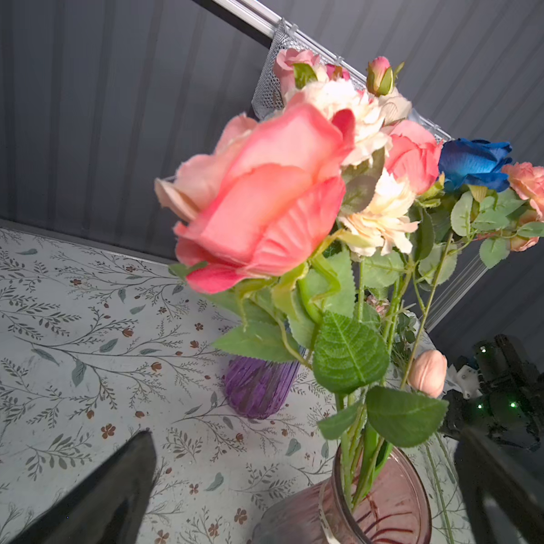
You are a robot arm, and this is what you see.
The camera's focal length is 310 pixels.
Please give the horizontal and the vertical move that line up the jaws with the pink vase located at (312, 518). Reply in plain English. The sideways and vertical offset from the gripper's axis to the pink vase located at (312, 518) is 0.8 centimetres to the right and 23.4 centimetres down.
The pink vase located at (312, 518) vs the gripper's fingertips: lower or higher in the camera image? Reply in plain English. In the camera image, the pink vase located at (312, 518) appears lower than the gripper's fingertips.
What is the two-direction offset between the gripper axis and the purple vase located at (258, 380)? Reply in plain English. To center the purple vase located at (258, 380) on the tool axis, the gripper moves 6.5 centimetres to the left and 24.5 centimetres down.
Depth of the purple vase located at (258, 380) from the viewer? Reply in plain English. From the lens, the purple vase located at (258, 380) is about 44.7 centimetres away.
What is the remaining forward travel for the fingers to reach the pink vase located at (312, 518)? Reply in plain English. Counting only the direction the gripper points, the pink vase located at (312, 518) is ahead of the jaw tips by 9.8 centimetres.
